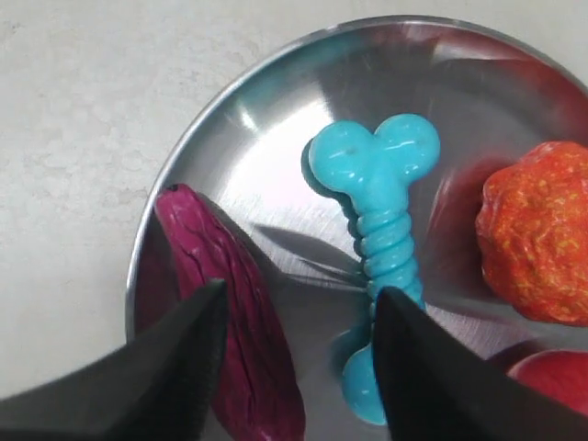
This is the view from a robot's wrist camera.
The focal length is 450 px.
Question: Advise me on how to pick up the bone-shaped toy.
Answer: Grip it gently across its narrow twisted middle and lift it straight up.

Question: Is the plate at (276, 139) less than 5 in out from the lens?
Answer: Nope.

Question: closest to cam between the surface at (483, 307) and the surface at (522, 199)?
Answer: The surface at (522, 199).

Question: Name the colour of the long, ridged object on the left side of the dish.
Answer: It is dark purple or maroon.

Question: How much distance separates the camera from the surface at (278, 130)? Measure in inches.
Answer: 8 in.

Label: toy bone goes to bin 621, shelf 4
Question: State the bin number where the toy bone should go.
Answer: The toy bone should go to bin 621.

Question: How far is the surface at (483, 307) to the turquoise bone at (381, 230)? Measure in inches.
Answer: 3 in.

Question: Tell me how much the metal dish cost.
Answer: Can't tell from the photo.

